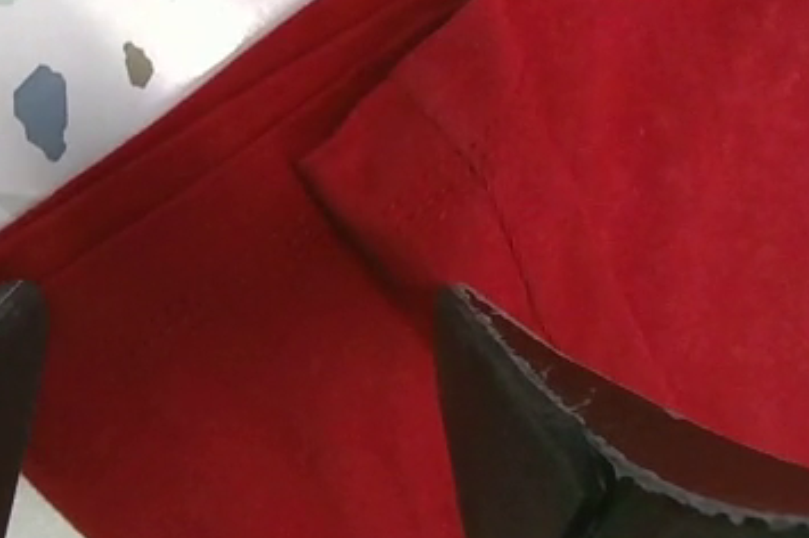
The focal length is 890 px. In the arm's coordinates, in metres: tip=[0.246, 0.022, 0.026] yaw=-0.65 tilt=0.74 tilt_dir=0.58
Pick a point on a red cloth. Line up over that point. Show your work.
Red cloth: at (662, 94)
Where the gripper would land: (209, 277)
Offset right in the image ≈ 0.099 m
Offset up in the image ≈ 0.032 m
Image right, in the arm's axes = (cos(yaw), sin(yaw)) = (cos(-0.65), sin(-0.65)) = (0.796, -0.605)
Image up, in the arm's axes = (-sin(yaw), cos(yaw)) = (0.605, 0.796)
Move = offset right * image right + offset up * image up = 0.099 * (0.796, -0.605) + 0.032 * (0.605, 0.796) = (0.098, -0.034) m
Target = tip + move = (0.246, 0.022) + (0.098, -0.034) = (0.344, -0.012) m
Length of the move = sqrt(0.098^2 + (-0.034)^2) = 0.104 m
Lined up before moving (within 0.02 m)? 0.104 >= 0.02, so no
